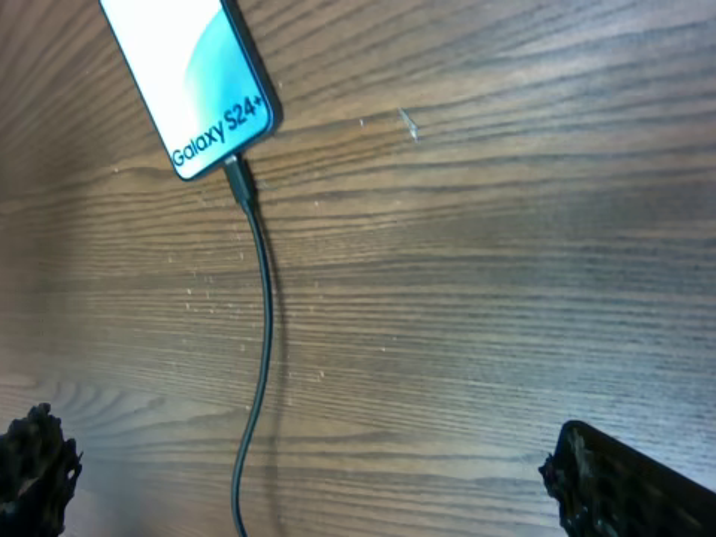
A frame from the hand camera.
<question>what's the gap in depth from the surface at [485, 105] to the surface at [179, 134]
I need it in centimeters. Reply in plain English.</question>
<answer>Roughly 6.3 centimetres.</answer>
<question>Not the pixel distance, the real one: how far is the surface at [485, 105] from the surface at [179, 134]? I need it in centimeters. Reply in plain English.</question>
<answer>Best guess: 15.3 centimetres.</answer>
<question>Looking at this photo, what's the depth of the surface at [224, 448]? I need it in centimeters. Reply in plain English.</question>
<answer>32.0 centimetres from the camera.</answer>
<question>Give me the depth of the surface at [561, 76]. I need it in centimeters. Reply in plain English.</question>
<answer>Depth: 16.8 centimetres.</answer>
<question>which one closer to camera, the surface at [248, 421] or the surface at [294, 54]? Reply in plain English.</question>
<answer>The closer one is the surface at [294, 54].</answer>
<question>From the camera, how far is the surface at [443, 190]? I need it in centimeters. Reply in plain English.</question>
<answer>Depth: 19.8 centimetres.</answer>
